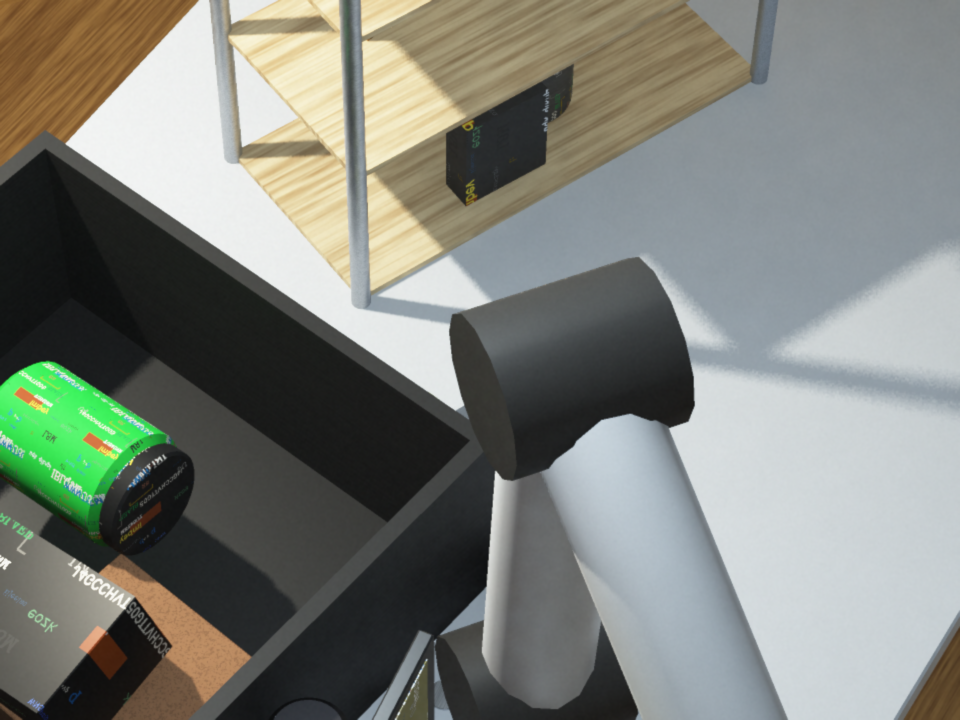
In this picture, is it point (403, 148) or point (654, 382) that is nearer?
point (654, 382)

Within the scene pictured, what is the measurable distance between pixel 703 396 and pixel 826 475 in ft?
0.351

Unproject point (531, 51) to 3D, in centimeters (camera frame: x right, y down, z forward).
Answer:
(3.7, -22.1, 202.1)

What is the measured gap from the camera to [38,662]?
1.727m

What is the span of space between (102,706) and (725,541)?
17.97 inches

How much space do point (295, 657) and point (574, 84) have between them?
640 mm

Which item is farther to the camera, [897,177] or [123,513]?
[897,177]

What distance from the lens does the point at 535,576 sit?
1.485m

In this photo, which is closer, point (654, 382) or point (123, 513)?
point (654, 382)

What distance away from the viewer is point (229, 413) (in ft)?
6.564

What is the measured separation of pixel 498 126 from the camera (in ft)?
6.765

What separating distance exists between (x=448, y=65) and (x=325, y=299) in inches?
7.72

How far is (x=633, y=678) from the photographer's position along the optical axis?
136.8 cm

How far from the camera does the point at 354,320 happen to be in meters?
2.055

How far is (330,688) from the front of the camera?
179.0cm

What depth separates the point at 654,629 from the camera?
1350 millimetres

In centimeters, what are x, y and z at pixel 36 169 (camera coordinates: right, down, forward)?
(-30.3, -13.0, 193.1)
